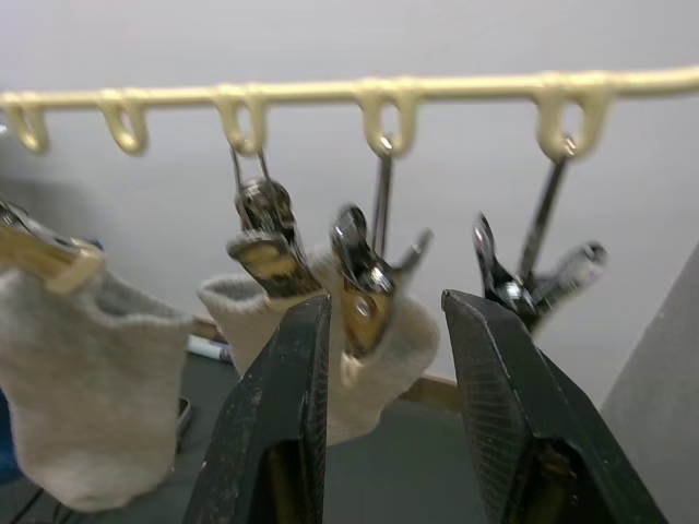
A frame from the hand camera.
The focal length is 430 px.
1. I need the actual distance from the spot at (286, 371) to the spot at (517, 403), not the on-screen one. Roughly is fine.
Around 37 mm
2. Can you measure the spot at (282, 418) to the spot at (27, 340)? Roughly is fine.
Around 194 mm
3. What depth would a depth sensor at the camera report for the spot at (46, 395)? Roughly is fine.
Around 217 mm
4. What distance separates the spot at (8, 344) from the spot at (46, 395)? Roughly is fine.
Around 40 mm
